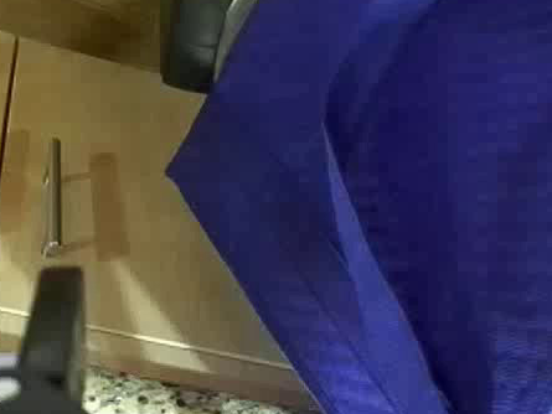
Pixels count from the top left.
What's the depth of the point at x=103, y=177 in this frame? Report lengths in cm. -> ~87.0 cm
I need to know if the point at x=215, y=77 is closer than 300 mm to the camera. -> no
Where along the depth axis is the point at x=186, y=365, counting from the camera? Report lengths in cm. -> ~59.4 cm
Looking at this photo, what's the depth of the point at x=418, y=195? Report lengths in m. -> ~0.462 m
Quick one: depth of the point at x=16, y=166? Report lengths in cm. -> ~82.3 cm
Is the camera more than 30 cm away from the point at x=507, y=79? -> yes
